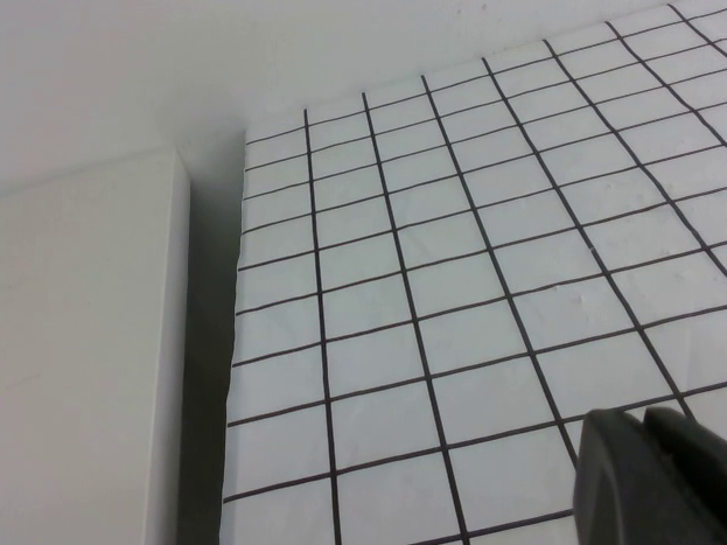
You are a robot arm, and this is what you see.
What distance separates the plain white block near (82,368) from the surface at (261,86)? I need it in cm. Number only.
26.4
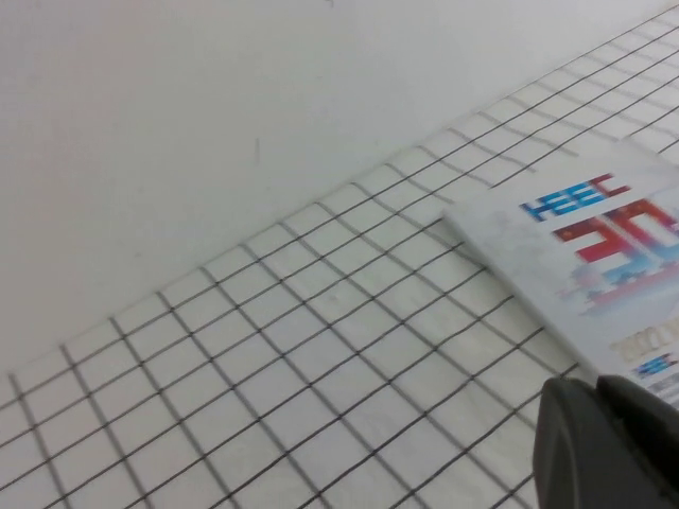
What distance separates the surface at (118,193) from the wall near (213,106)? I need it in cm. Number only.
10.9
